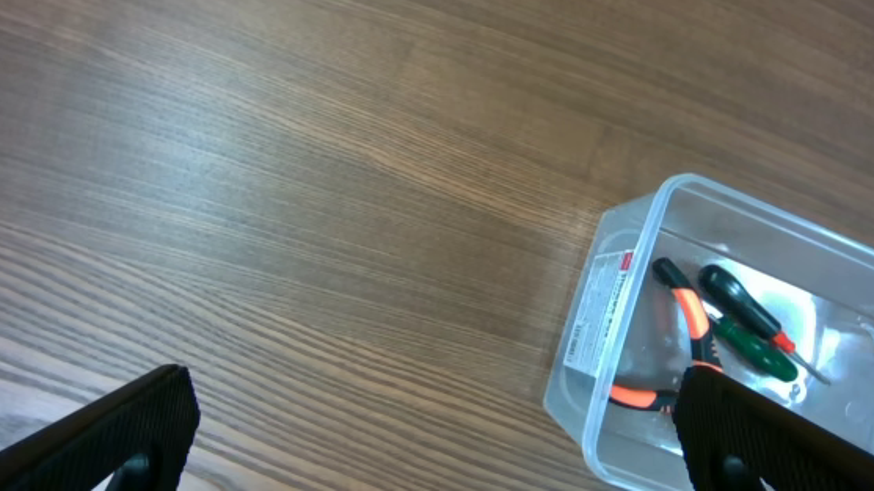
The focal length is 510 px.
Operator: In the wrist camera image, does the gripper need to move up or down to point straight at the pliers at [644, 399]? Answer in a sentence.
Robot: In the gripper's camera frame, the direction toward the pliers at [644, 399] is down.
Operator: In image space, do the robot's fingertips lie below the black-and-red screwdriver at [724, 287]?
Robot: Yes.
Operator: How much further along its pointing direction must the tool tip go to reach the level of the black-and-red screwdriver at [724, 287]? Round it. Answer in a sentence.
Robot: Looking down the gripper's axis, the fingertips are behind the black-and-red screwdriver at [724, 287] by 25 cm.
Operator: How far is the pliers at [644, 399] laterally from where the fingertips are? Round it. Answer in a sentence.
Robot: To line the gripper up with the pliers at [644, 399], it needs to move 15 cm right.
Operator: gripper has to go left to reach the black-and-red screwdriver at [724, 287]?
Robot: No.
